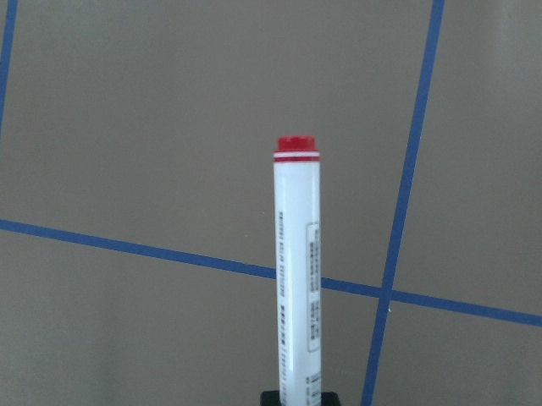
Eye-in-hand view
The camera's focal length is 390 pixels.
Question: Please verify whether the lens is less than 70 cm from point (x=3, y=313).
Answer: yes

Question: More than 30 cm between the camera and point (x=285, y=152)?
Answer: no

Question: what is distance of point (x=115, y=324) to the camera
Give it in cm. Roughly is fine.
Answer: 39 cm

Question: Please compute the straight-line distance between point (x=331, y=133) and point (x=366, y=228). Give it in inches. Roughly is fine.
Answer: 4 in

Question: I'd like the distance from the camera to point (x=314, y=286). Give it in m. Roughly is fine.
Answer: 0.12 m

